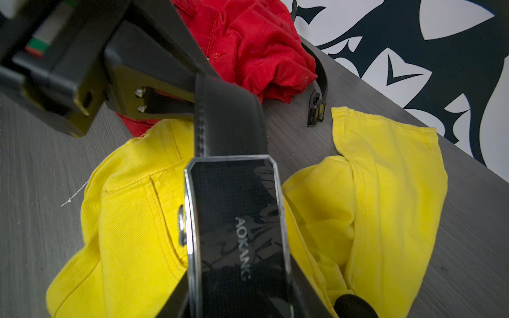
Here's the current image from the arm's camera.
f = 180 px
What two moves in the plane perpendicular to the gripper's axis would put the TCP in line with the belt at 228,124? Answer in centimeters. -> 0.9 to the left, 6.5 up
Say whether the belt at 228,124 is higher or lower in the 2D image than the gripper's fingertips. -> higher
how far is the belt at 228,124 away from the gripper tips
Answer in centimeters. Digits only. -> 6.8
